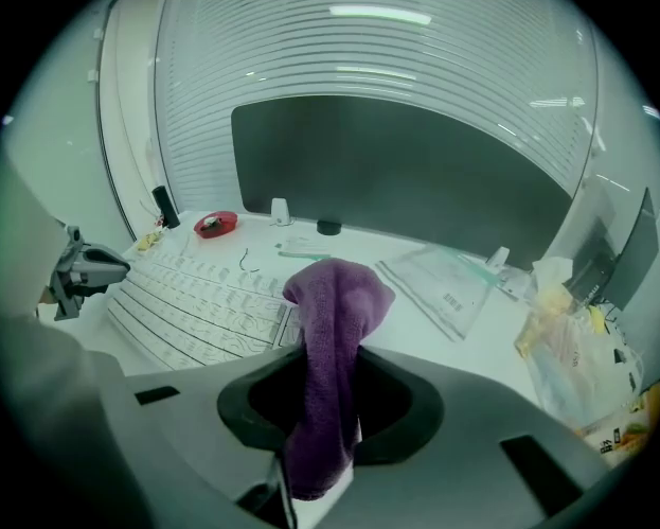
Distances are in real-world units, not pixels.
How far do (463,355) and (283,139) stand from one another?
0.440 meters

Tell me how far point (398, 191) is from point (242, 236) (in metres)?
0.328

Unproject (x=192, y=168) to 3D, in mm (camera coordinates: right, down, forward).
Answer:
(-436, -306, 367)

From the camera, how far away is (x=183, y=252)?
262 mm

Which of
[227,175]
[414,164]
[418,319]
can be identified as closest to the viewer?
[418,319]

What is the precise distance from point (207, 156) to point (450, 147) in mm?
591

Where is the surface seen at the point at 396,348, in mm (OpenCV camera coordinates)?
(74, 93, 159)

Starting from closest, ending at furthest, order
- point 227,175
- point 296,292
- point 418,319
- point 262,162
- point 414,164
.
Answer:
1. point 296,292
2. point 418,319
3. point 414,164
4. point 262,162
5. point 227,175

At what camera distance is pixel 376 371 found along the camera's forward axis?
0.071 m

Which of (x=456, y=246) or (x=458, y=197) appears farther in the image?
(x=456, y=246)

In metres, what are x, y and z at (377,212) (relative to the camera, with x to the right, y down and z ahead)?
(0.097, -0.105, 0.309)

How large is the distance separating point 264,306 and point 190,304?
8.8cm

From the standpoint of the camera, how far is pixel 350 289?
0.362 feet

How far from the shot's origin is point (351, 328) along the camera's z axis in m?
0.097

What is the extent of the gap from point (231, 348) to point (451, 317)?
26.3 centimetres

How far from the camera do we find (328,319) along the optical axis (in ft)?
0.318

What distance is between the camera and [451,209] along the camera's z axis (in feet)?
0.861

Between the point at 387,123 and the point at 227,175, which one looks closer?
the point at 387,123

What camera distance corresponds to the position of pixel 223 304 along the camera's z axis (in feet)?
0.465

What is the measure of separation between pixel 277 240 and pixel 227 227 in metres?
0.129

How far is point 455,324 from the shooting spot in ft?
0.579

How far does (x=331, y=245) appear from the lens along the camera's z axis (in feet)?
1.001

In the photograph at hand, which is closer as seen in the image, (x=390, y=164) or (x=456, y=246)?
(x=390, y=164)
